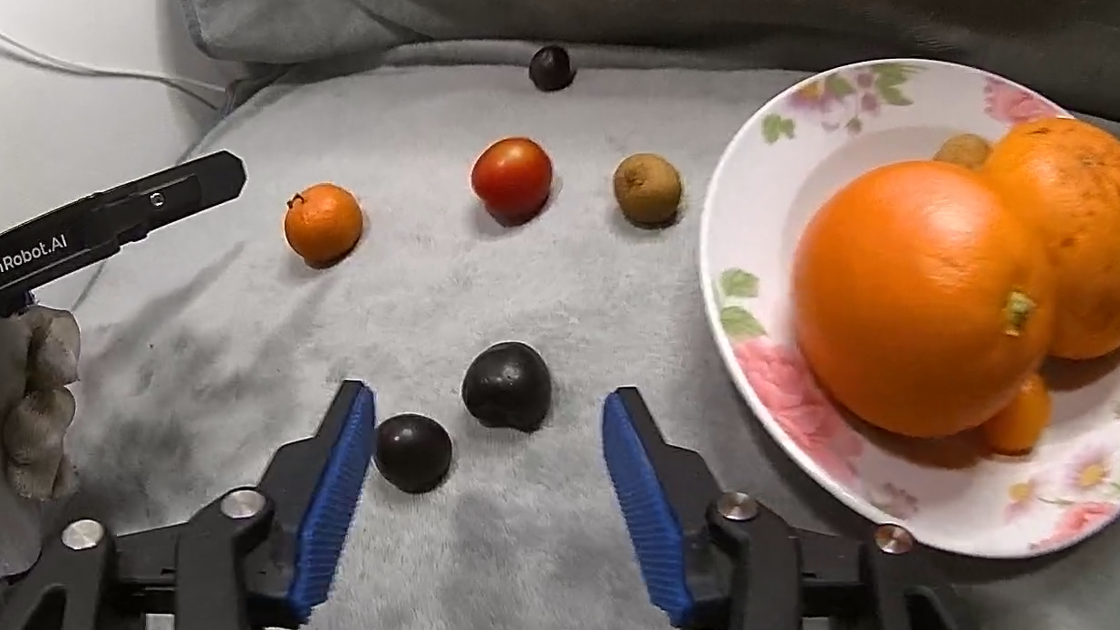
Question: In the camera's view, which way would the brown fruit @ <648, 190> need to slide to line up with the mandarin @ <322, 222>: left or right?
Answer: left

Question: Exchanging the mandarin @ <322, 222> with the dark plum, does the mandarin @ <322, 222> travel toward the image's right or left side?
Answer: right

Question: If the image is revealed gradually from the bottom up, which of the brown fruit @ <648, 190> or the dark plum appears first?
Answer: the brown fruit

